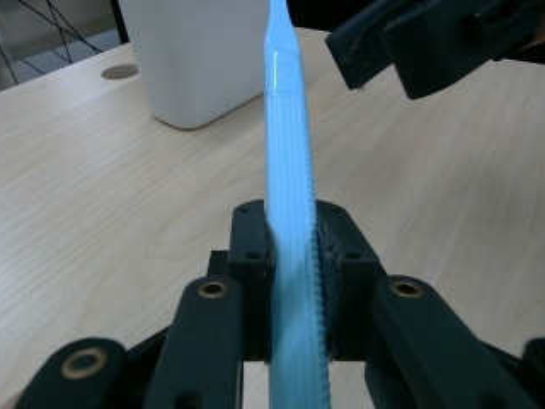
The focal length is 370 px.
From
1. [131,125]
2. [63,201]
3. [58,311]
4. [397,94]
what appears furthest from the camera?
[397,94]

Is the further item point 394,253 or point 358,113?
point 358,113

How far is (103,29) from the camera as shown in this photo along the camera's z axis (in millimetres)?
1611

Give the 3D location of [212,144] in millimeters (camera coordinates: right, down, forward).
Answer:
(-52, -51, 312)

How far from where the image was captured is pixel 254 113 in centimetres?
35.3

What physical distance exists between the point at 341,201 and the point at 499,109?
205 mm

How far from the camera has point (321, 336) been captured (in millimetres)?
69

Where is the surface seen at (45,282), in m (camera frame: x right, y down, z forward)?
(-0.130, 0.044, 0.204)

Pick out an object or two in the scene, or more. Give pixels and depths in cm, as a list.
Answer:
- light blue toothbrush (288, 212): 8.1 cm

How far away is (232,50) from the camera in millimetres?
315

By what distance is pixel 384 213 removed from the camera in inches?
9.63

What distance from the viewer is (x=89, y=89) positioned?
405mm

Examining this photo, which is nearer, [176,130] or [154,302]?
[154,302]

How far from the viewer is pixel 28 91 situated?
0.407m

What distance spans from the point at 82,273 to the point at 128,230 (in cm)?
3.9

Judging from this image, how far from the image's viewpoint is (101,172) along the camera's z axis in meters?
0.283

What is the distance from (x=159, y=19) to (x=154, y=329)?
0.712ft

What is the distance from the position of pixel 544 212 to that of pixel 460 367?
9.88 inches
